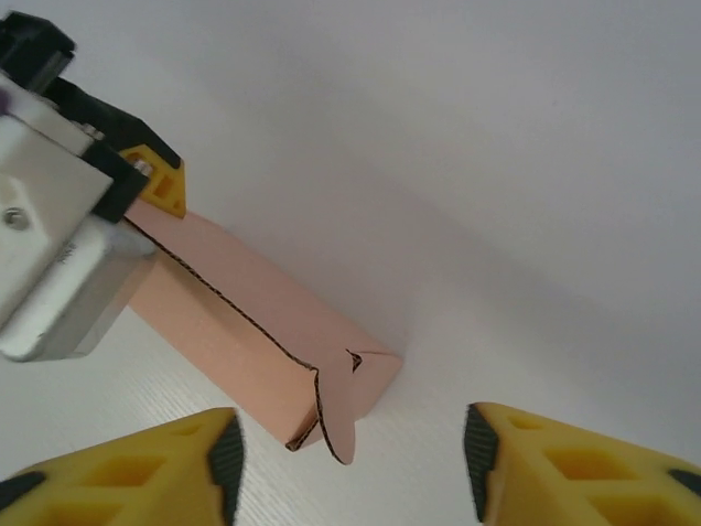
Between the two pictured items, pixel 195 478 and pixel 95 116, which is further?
pixel 95 116

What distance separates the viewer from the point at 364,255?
270 millimetres

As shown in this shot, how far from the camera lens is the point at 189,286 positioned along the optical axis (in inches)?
6.65

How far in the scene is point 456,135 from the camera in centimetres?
27.7

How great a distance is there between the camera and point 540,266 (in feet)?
0.801

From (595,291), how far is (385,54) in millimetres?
210

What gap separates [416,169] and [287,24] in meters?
0.166

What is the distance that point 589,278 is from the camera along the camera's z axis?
0.776ft

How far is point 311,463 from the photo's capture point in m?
0.244

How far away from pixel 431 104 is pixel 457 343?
0.158m

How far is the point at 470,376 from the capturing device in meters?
0.237

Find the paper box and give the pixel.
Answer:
(234,319)

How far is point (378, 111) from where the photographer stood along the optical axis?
294 millimetres

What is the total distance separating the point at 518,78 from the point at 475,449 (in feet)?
0.854

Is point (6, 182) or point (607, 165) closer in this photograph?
point (6, 182)

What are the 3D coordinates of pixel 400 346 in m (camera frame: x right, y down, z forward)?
(0.029, 0.049, 0.250)

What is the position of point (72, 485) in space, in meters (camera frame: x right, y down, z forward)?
(-0.040, 0.032, 0.062)

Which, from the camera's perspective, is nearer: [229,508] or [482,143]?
[229,508]
